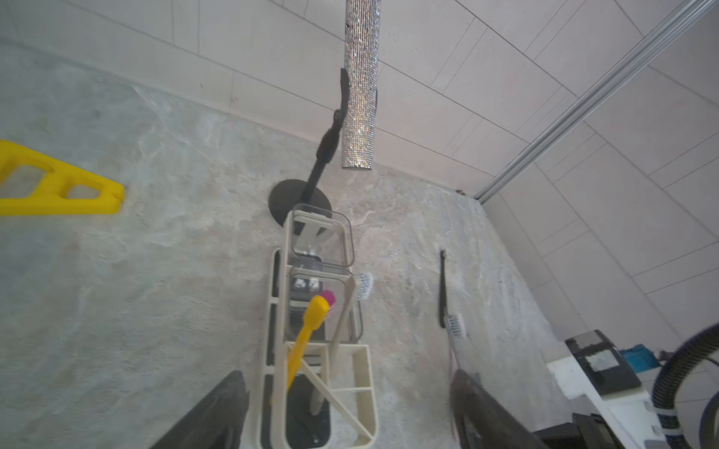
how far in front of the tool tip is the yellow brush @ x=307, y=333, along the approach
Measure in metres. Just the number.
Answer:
0.067
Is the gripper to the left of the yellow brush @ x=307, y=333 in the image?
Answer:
no
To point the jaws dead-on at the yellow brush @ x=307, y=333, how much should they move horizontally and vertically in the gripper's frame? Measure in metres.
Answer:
left 0.030, down 0.051
